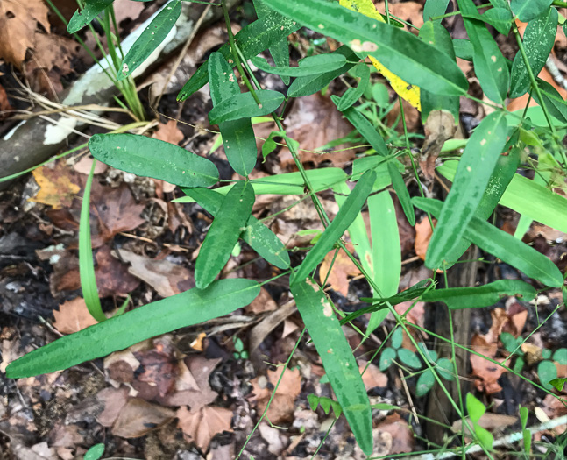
Tell me how wide the dead brown leaf located at 159,273 is. [millimeters] Digits only. Answer: 15
What is the longest measurement of the leaf with pale spots located at 336,358? [millimeters] Digits only. Answer: 53
So how far away from us is the leaf with pale spots located at 336,358 in this picture? [millimeters] Digits only. Answer: 138
